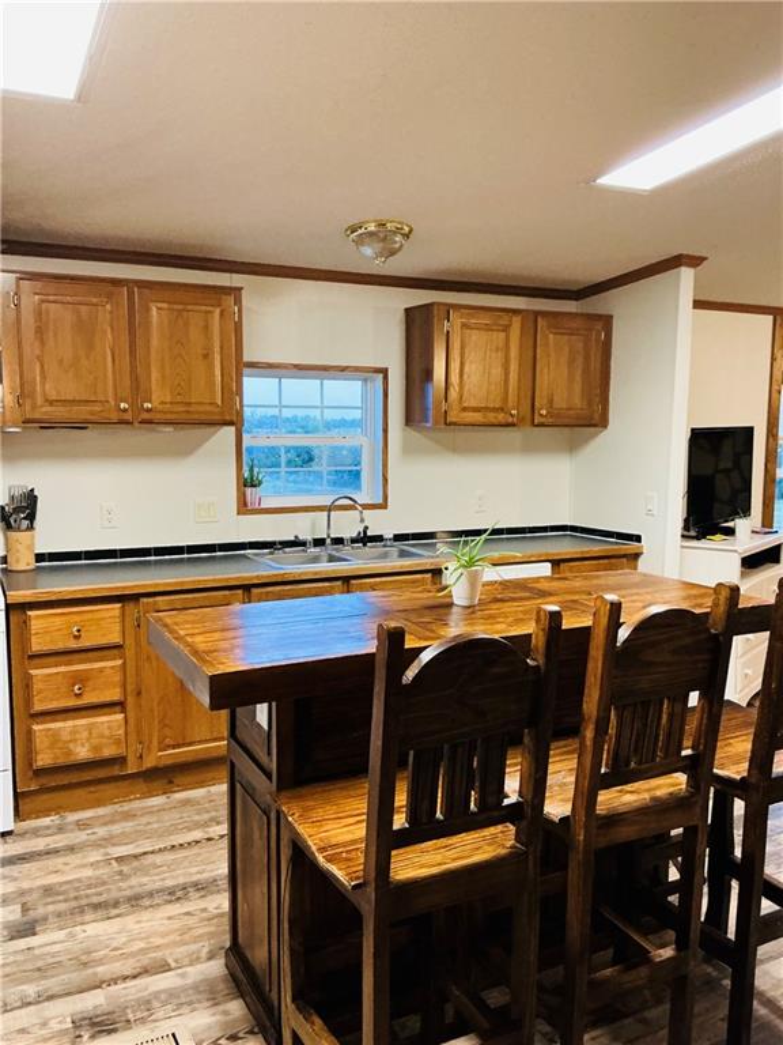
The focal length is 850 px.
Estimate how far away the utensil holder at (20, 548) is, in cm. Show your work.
Edge pixels: (20, 530), (20, 572)
Physical size ≈ 17.9 cm
Size in the image = 572 - 530 = 42 px
Depth = focal length * physical size / size in the image = 850 * 17.9 / 42 = 362.3 cm
